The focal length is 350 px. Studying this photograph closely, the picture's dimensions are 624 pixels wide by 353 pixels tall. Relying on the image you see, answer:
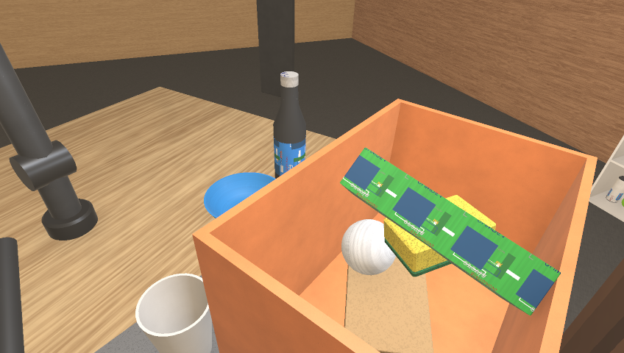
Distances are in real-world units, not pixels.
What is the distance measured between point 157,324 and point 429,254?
12.54 inches

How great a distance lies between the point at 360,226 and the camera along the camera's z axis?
413 millimetres

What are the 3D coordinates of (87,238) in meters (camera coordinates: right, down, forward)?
(-0.371, 0.103, 0.583)

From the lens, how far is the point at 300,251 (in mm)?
451

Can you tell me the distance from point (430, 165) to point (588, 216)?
163.6 cm

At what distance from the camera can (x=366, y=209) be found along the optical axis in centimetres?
59.3

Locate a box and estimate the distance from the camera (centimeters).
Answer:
[451, 232], 29.1 centimeters

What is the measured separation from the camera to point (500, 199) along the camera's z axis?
50.4 cm

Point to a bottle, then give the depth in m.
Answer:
(288, 126), 0.614 m

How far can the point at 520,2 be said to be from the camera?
2.351 metres

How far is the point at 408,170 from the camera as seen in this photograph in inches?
22.77

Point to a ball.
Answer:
(366, 248)

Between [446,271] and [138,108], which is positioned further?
[138,108]

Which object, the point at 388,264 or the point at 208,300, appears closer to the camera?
the point at 208,300

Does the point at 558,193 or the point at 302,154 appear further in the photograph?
the point at 302,154

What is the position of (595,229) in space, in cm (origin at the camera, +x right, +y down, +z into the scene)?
(130.9, 24.3, 162.6)

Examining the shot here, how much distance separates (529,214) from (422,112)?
8.00 inches

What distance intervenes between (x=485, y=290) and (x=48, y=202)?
677 millimetres

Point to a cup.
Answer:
[176,314]

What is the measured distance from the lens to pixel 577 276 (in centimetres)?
139.8

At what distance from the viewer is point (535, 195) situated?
47.2cm
